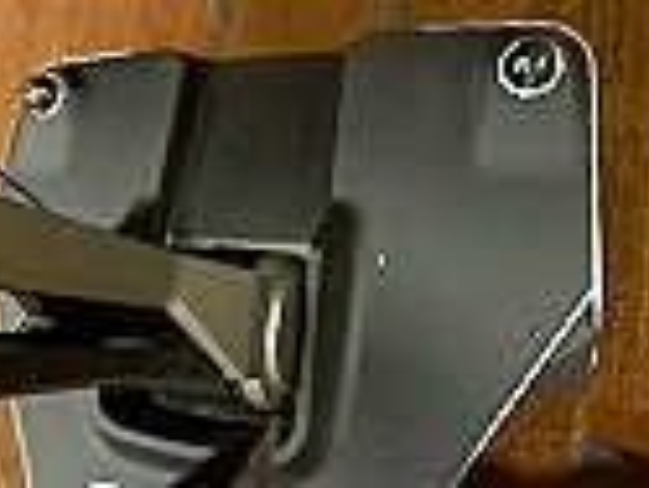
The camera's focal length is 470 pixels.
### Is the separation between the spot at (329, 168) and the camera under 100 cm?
Yes.

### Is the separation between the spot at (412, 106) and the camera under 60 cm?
Yes.

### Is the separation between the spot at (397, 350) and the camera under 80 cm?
Yes.

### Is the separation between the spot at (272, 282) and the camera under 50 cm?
Yes.

